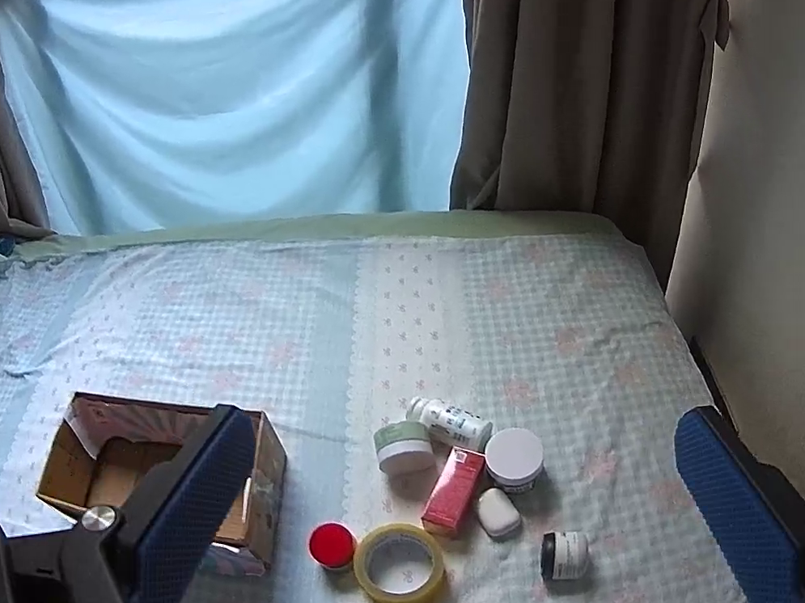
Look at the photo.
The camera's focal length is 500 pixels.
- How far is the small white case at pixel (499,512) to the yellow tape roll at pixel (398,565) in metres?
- 0.131 meters
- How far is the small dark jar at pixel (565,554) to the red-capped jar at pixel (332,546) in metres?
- 0.248 meters
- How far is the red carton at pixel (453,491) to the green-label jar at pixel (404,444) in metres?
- 0.077 meters
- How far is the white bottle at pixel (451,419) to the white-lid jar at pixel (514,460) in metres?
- 0.097 meters
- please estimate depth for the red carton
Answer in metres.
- 0.521 meters
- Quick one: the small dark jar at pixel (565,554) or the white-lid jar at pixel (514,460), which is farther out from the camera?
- the white-lid jar
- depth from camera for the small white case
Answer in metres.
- 0.517 meters
